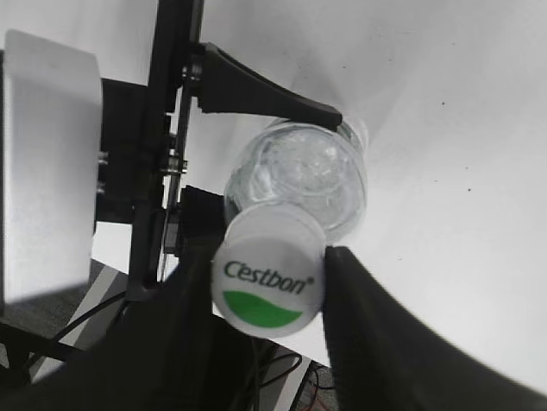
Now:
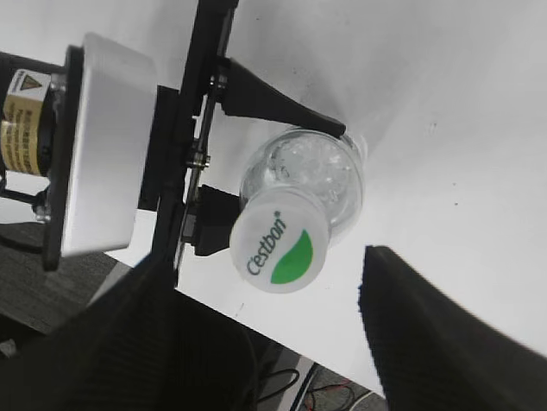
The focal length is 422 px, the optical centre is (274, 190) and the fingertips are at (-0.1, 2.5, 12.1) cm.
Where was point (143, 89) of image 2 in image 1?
[82, 98]
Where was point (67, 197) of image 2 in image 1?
[4, 239]
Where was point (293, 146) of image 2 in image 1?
[285, 140]
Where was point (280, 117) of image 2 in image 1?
[268, 110]
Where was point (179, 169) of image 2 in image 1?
[152, 177]
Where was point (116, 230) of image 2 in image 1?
[69, 268]
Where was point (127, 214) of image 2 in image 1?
[81, 250]
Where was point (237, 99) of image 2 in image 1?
[215, 93]
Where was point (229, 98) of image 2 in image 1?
[206, 92]
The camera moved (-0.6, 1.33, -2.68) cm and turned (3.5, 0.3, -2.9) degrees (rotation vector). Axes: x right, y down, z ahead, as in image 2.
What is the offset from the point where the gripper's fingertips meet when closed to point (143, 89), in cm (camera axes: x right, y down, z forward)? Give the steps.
Match in image 1: (82, 98)
Lens distortion: small
Corrected for the turn = (82, 98) rotated by (-3.5, -0.3, 2.9) degrees = (86, 115)
Disparity in x = 86 - 143 = -57 px
Pixels from centre = 86 - 274 = -188 px
Depth = (focal length * move right - pixels from centre * move ahead) / disparity = (422 * (-0.6) - (-188) * (-2.68)) / (-57) = (-253.2 - 503.84) / (-57) = -757.04 / (-57) = 13.3 cm
Right of the camera = (x - centre x) * depth / focal length = (143 - 274) * 13.3 / 422 = -4.1 cm
Down from the camera = (y - centre y) * depth / focal length = (89 - 190) * 13.3 / 422 = -3.2 cm
Offset = (right, down, depth) - fingertips = (-4.1, -3.2, 13.3) - (-0.1, 2.5, 12.1) = (-4.0, -5.7, 1.2) cm
Is that point where the fingertips would close? no
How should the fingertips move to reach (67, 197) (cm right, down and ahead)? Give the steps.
Match in image 1: (4, 239)
Lens distortion: small
Corrected for the turn = (4, 239) rotated by (-3.5, -0.3, 2.9) degrees = (-4, 252)
Disparity in x = -4 - 67 = -71 px
Pixels from centre = -4 - 274 = -278 px
Depth = (focal length * move right - pixels from centre * move ahead) / disparity = (422 * (-0.6) - (-278) * (-2.68)) / (-71) = (-253.2 - 745.04) / (-71) = -998.24 / (-71) = 14.1 cm
Right of the camera = (x - centre x) * depth / focal length = (67 - 274) * 14.1 / 422 = -6.9 cm
Down from the camera = (y - centre y) * depth / focal length = (197 - 190) * 14.1 / 422 = 0.2 cm
Offset = (right, down, depth) - fingertips = (-6.9, 0.2, 14.1) - (-0.1, 2.5, 12.1) = (-6.8, -2.3, 2.0) cm
Is that point where the fingertips would close? no
